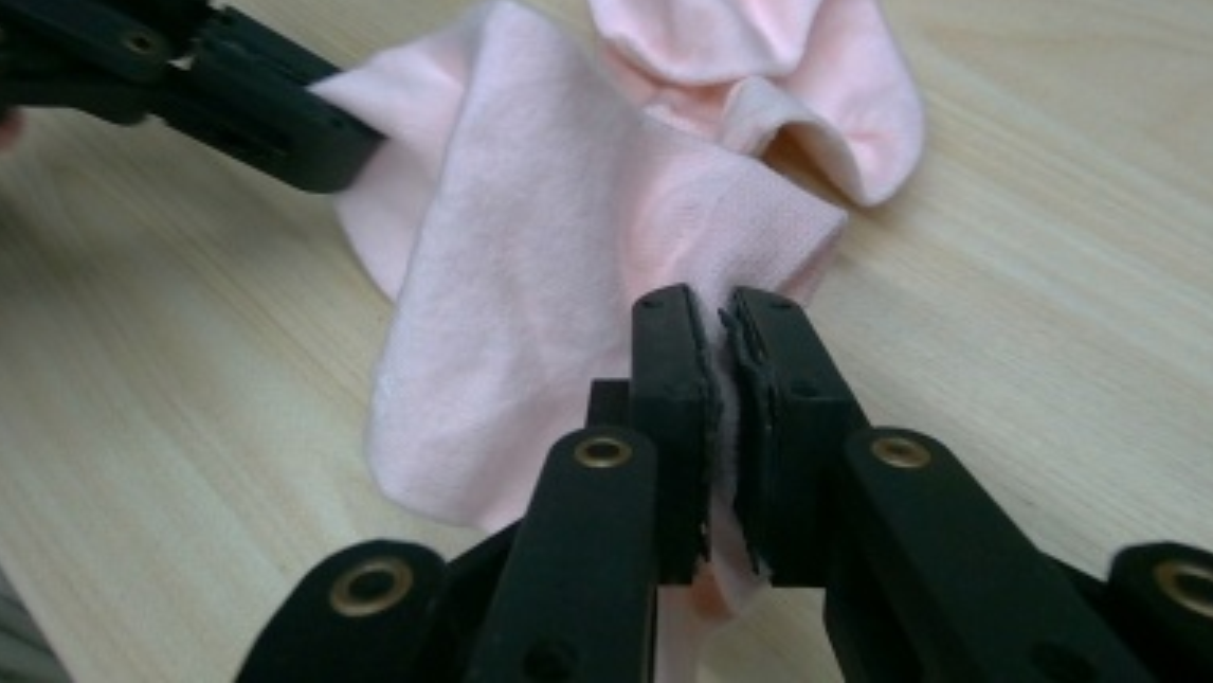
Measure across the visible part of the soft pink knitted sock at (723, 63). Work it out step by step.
Actual size ≈ 7.3 cm
Edges: (611, 63), (900, 63)
Apparent size = 900 - 611 = 289 px
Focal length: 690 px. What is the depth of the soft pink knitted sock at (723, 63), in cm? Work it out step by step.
Depth = focal length · actual size / apparent size = 690 · 7.3 / 289 = 17.4 cm
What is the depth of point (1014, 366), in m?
0.14
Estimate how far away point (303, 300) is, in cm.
17.4
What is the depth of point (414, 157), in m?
0.15
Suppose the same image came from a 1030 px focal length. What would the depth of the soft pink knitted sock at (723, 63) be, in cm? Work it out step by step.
Depth = focal length · actual size / apparent size = 1030 · 7.3 / 289 = 26.0 cm
